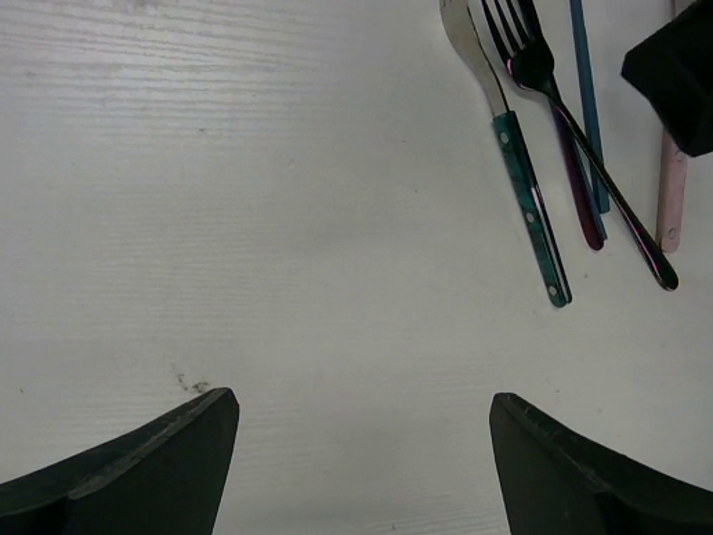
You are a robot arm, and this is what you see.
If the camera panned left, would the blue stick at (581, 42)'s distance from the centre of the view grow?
yes
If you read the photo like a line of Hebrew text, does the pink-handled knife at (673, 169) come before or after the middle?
before
